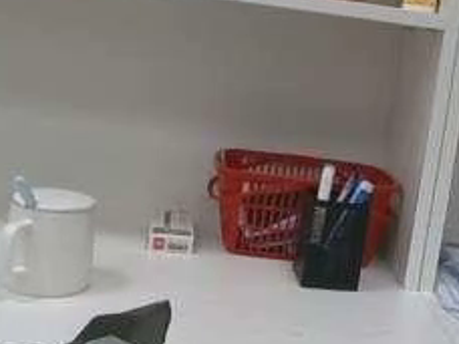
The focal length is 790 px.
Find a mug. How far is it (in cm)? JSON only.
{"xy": [53, 240], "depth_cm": 79.2}
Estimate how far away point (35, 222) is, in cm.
78.7
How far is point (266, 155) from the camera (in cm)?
117.6
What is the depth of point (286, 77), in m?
1.172
